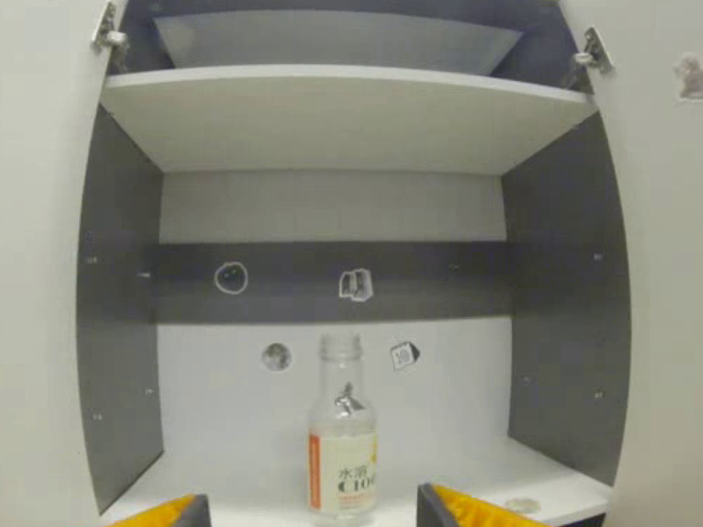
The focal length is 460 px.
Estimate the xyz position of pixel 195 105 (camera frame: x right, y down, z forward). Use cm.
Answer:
(-15.9, -18.9, 41.7)

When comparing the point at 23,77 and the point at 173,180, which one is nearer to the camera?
the point at 23,77

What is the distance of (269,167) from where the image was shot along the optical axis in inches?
24.65

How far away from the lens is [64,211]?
11.67 inches

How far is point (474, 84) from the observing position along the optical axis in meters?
0.40

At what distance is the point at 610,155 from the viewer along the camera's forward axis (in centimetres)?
40.8

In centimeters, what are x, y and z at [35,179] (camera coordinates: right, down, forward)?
(-21.9, -6.9, 25.0)

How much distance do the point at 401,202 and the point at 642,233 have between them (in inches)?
14.48

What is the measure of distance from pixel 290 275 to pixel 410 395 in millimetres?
266

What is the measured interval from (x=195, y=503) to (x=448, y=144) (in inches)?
20.90

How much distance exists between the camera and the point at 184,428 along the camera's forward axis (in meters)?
0.57

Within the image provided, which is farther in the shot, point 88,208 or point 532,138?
point 532,138

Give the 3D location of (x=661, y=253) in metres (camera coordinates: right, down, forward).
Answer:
(0.284, -0.012, 0.336)

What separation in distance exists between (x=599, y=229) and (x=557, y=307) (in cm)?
14.1

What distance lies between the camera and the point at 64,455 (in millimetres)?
263

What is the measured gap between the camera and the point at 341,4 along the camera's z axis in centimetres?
47.1

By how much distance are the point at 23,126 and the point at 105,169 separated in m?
0.18

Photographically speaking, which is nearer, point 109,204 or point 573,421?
point 109,204

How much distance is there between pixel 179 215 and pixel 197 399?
0.998 feet

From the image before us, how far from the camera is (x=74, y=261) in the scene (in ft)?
1.04

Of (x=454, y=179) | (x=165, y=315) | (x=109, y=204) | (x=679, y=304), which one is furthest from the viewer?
(x=454, y=179)

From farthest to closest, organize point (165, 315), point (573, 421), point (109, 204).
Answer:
point (165, 315), point (573, 421), point (109, 204)

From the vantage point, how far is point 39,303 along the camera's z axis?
0.26 m
